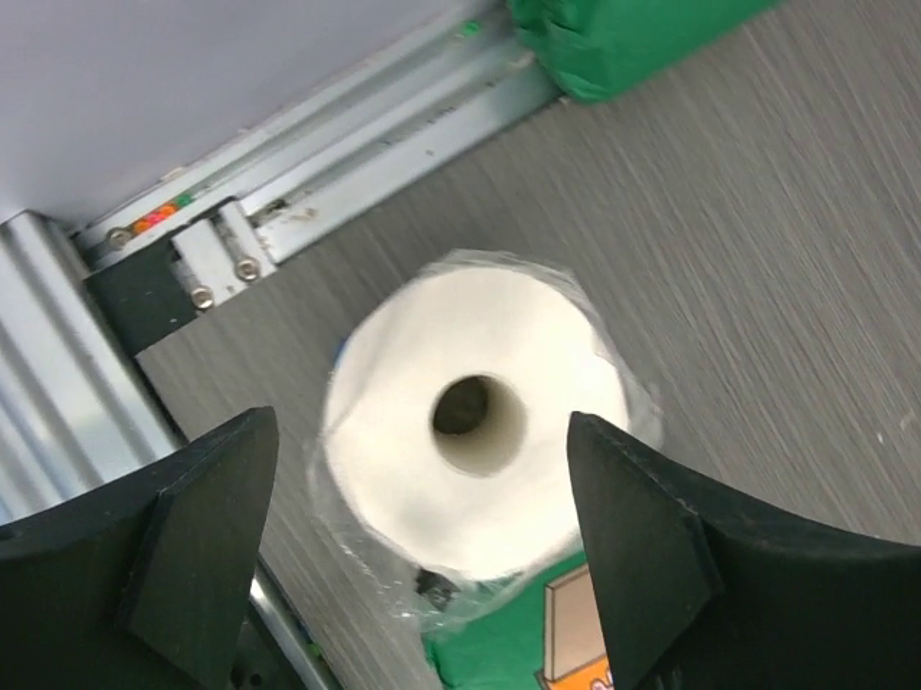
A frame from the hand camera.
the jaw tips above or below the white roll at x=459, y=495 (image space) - above
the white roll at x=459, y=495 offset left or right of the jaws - 1.3 cm right
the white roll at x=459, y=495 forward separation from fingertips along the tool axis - 1.8 cm
